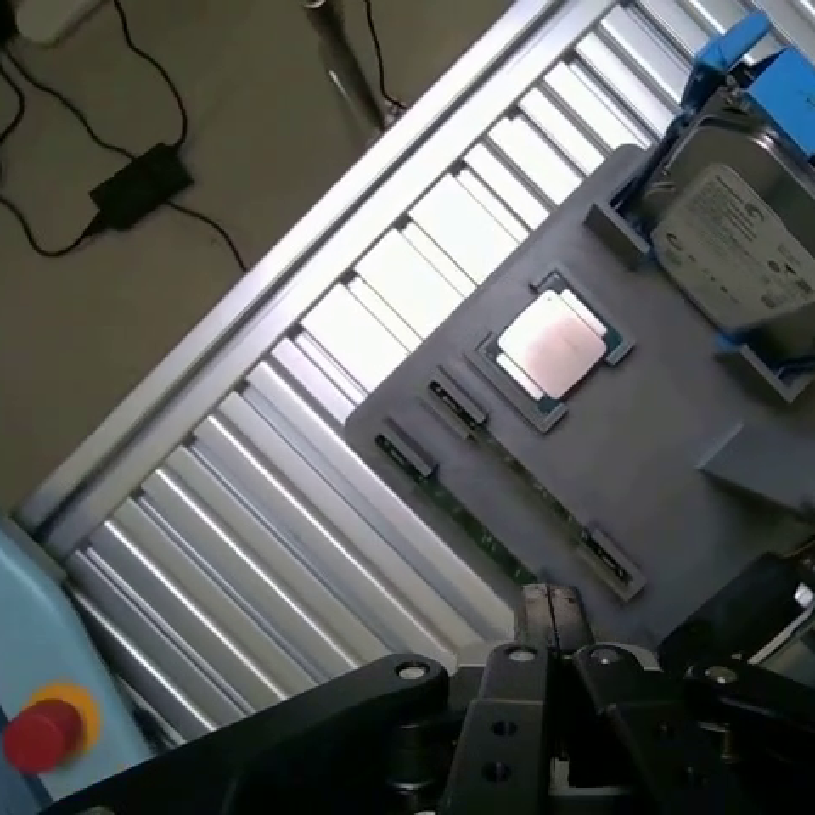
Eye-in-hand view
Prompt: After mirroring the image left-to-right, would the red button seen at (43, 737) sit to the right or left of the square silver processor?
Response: Right

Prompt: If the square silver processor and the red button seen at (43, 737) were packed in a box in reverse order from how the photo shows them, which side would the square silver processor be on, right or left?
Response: Left

